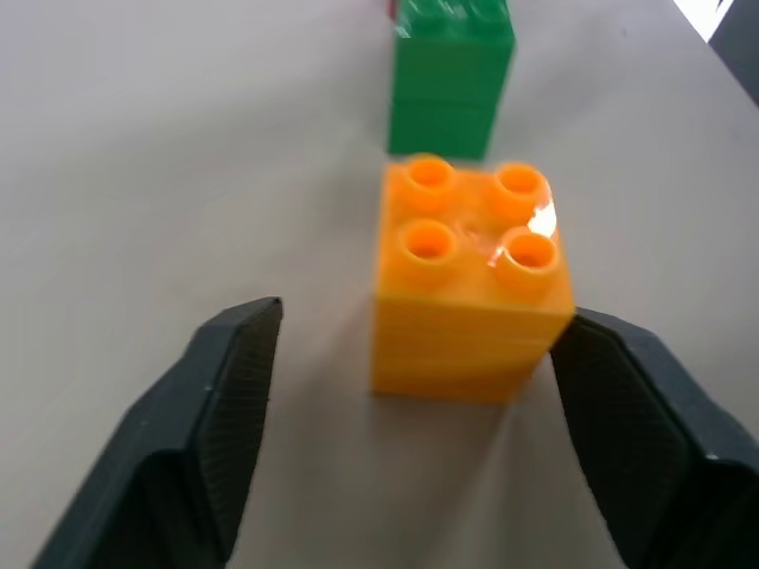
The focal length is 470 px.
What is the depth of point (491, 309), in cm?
7.6
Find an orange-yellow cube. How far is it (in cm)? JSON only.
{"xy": [467, 286], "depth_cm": 7.8}
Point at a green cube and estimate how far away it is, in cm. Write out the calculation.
Pixel: (451, 75)
Opposite edges: (395, 47), (512, 53)
Size in the image = √((512 - 395)² + (53 - 47)²) = 117 px
Physical size ≈ 3.2 cm
Distance from the camera = focal length · physical size / size in the image = 470 · 3.2 / 117 = 12.9 cm
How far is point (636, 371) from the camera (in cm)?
6.9
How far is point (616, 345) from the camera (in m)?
0.076
